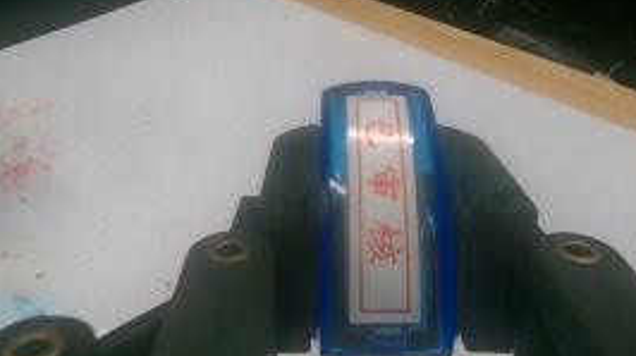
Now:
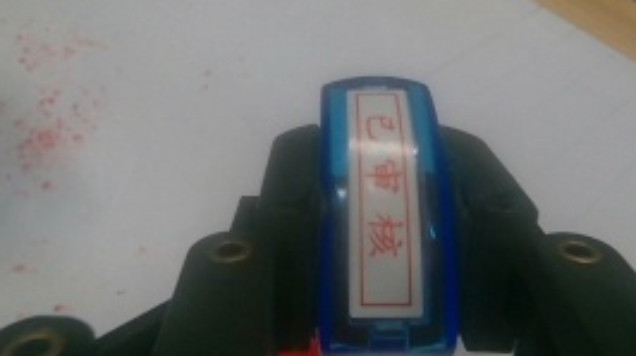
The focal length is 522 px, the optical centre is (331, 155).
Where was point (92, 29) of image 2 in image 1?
[52, 96]
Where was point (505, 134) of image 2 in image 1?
hidden
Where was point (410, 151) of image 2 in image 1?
moved
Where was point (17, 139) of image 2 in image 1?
out of view
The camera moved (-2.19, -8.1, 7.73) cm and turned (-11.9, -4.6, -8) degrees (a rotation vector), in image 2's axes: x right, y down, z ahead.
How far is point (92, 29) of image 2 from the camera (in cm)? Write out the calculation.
Match in image 1: (52, 96)
Lens distortion: small
Without the rotation = (52, 96) rotated by (11.9, 4.6, 8) degrees = (109, -50)
Parallax in y = -50 − 29 = -79 px
Pixels from centre = -50 − 155 = -205 px
Depth = (focal length × move down − pixels from centre × move ahead) / parallax = (522 × (-8.1) − (-205) × 7.73) / (-79) = (-4228.2 − (-1584.65)) / (-79) = -2643.55 / (-79) = 33.5 cm
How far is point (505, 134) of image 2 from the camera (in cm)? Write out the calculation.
Match in image 1: hidden, so can't triangulate
Depth ≈ 29.5 cm
